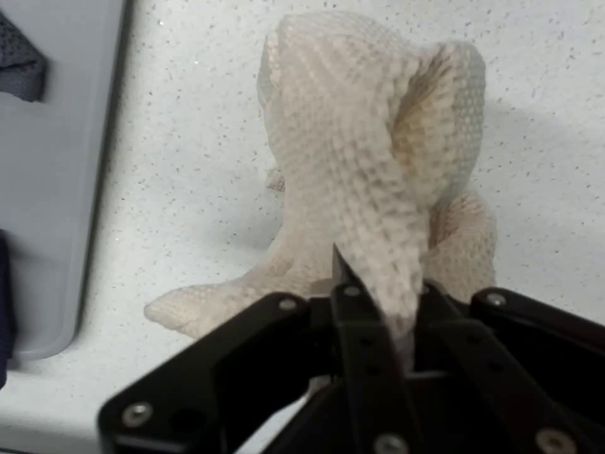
Q1. Please report the distance between the lens and the cloth seen at (x=348, y=157). Measure in centimeters. Tell me briefly.
A1. Looks like 13.7 cm.

Q2. Taking 22 cm as the threshold, is the spot at pixel (x=414, y=301) beyond it from the camera? (yes/no)
A2. no

Q3. What distance is there between the cloth seen at (x=348, y=157) and the spot at pixel (x=218, y=256) in centimeters? Tell me briefly.
A3. Close to 26.4 cm.

Q4. Check if the spot at pixel (x=506, y=412) is closer to camera than the spot at pixel (x=218, y=256). (yes/no)
A4. yes

Q5. How far from the camera would you say the spot at pixel (x=351, y=292) is in centimeters? Tell me briefly.
A5. It's 12.5 cm away.

Q6. Kindly provide the distance between the spot at pixel (x=585, y=186) and the spot at pixel (x=115, y=308). Measure in centimeters. Tell me briefly.
A6. Around 40.1 cm.

